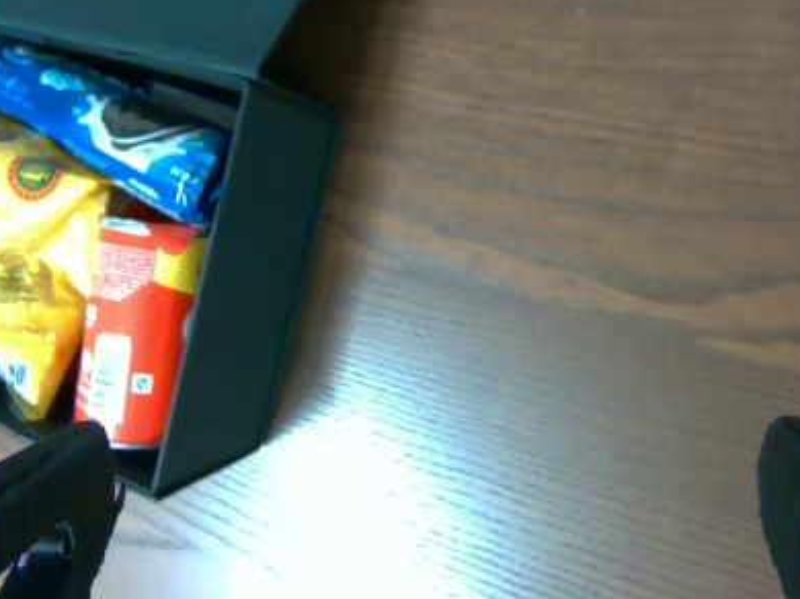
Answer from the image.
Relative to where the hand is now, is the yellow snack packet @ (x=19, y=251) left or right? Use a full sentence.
Relative to my fingers, the yellow snack packet @ (x=19, y=251) is on my left.

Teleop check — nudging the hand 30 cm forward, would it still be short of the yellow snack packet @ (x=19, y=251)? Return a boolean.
false

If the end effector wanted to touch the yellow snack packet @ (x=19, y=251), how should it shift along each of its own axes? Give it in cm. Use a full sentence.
Measured from the fingertips in the gripper frame, the yellow snack packet @ (x=19, y=251) lies 19.6 cm to the left, 7.1 cm down and 21.0 cm forward.

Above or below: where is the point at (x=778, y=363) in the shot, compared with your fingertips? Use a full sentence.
In the shot, the point at (x=778, y=363) is above the fingertips.

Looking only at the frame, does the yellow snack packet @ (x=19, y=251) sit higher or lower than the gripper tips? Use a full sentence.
The yellow snack packet @ (x=19, y=251) is higher in the frame.

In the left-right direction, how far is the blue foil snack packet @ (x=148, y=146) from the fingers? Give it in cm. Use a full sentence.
Compared with the fingertips, the blue foil snack packet @ (x=148, y=146) sits off to the side by 11.8 cm to the left.

